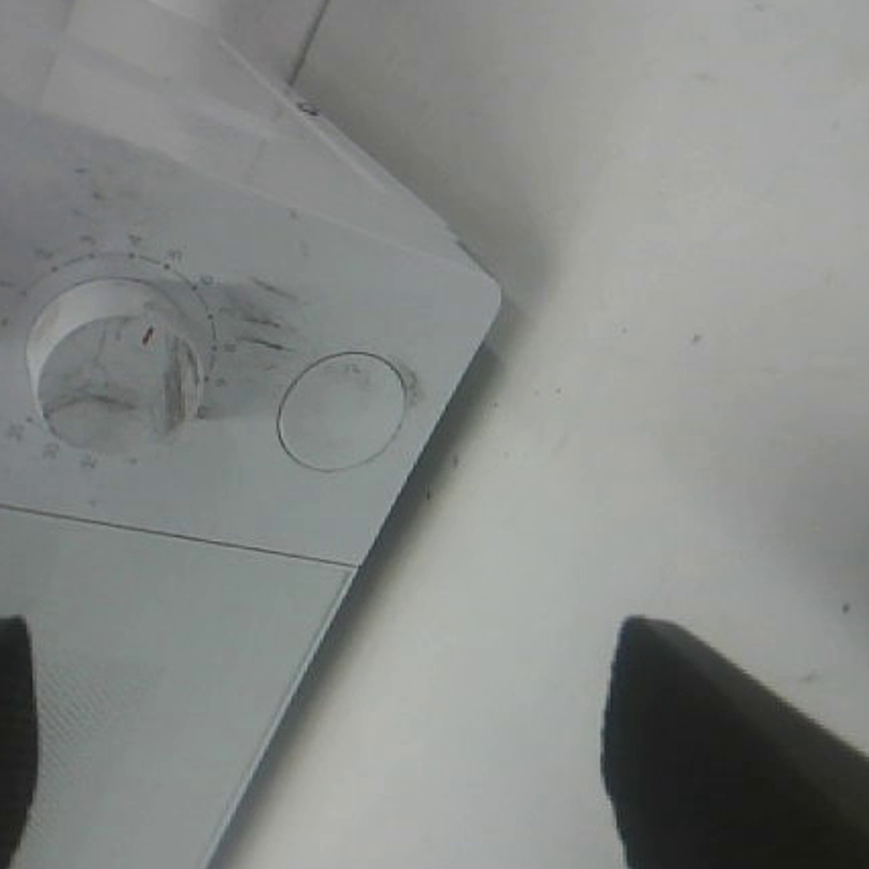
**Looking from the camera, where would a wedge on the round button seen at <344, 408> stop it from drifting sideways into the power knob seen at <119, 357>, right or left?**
Left

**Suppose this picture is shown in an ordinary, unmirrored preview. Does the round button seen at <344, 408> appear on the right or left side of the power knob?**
Right

